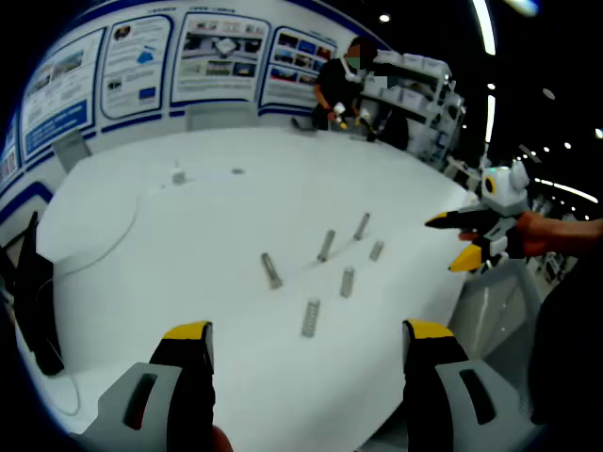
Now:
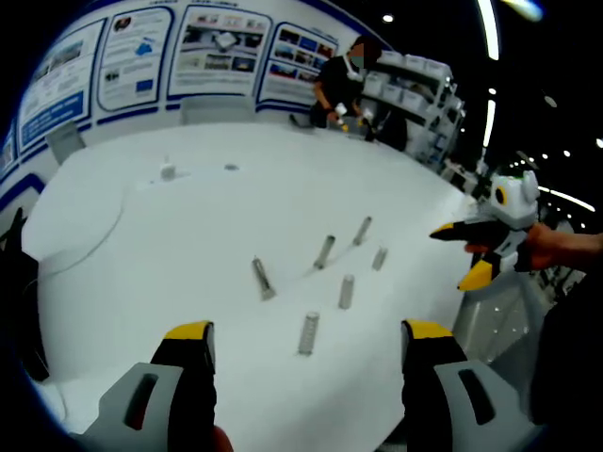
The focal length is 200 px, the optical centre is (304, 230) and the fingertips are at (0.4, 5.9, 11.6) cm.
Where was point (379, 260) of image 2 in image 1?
[376, 251]
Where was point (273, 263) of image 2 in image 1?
[280, 257]
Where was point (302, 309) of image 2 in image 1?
[306, 297]
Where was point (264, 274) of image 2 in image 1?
[271, 267]
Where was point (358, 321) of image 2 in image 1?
[359, 308]
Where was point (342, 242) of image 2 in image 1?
[343, 237]
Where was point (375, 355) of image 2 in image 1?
[374, 338]
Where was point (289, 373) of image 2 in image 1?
[293, 355]
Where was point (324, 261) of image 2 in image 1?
[326, 254]
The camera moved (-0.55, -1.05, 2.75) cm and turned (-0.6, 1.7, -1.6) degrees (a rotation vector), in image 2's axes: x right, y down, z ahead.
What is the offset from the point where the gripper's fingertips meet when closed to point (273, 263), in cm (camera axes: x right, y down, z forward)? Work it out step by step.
Same point in image 1: (280, 257)
Lens distortion: small
With the camera's turn undone = (280, 257) rotated by (0.6, -1.7, 1.6) degrees = (273, 254)
Shift in y = 254 - 263 = -9 px, too small to triangulate
Depth ≈ 28.2 cm
Right of the camera = (x - centre x) * depth / focal length = (273 - 304) * 28.2 / 200 = -4.4 cm
Down from the camera = (y - centre y) * depth / focal length = (263 - 230) * 28.2 / 200 = 4.7 cm
Offset = (right, down, depth) - fingertips = (-4.4, 4.7, 28.2) - (0.4, 5.9, 11.6) = (-4.8, -1.2, 16.6) cm
Is that point where the fingertips would close? no
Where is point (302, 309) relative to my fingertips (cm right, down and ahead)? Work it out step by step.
Same point in image 1: (306, 297)
Lens distortion: too large to triangulate
Depth ≈ 23.7 cm
Right of the camera ≈ -0.2 cm
Down from the camera ≈ 9.9 cm
Offset = (right, down, depth) - fingertips = (-0.2, 9.9, 23.7) - (0.4, 5.9, 11.6) = (-0.6, 4.0, 12.1) cm
Is that point where the fingertips would close? no
